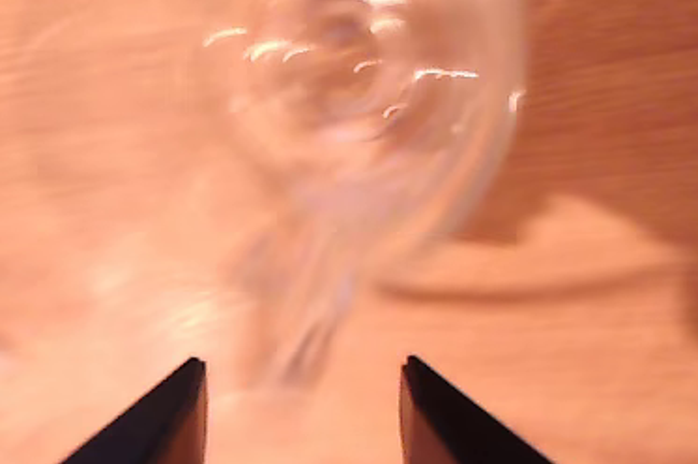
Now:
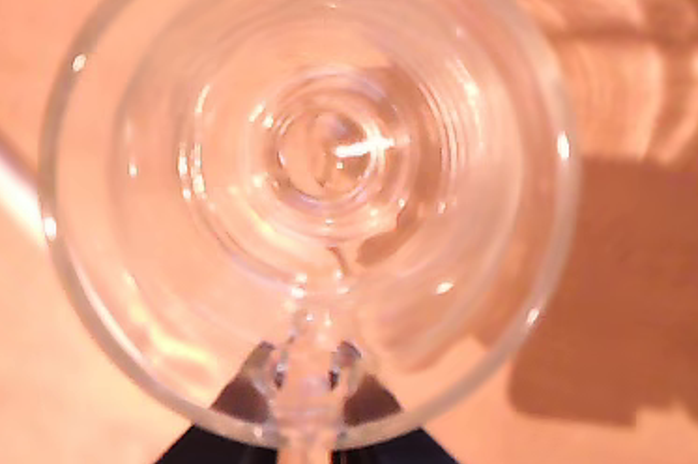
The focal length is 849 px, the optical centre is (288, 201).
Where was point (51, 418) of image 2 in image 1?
out of view
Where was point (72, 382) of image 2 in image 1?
out of view
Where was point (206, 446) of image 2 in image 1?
on the gripper
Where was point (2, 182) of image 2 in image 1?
out of view
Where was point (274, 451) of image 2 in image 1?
moved
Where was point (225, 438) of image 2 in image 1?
on the gripper
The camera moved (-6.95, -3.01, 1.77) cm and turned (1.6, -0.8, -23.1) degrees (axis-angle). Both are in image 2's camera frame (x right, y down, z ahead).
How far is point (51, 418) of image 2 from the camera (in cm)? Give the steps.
Same point in image 1: out of view, so can't triangulate
Depth ≈ 24.5 cm
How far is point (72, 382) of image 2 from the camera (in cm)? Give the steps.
Same point in image 1: out of view, so can't triangulate
Depth ≈ 24.2 cm
